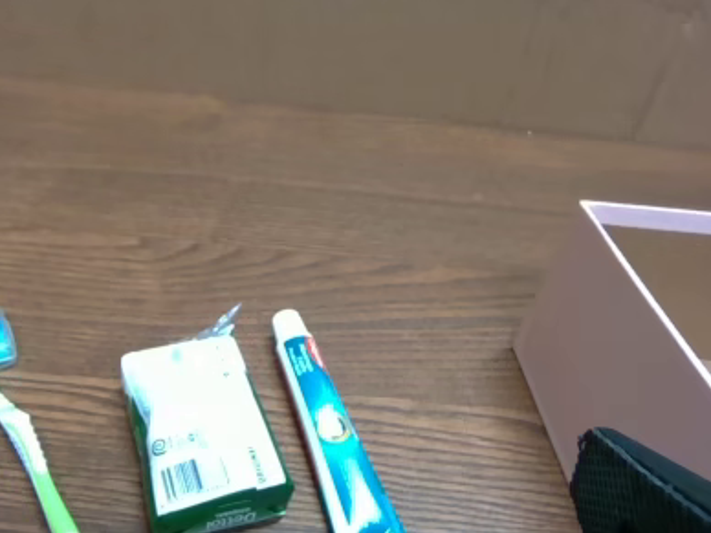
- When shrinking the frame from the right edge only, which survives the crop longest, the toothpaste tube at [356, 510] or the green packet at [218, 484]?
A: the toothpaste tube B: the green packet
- B
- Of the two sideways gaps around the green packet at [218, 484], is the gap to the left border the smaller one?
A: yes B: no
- A
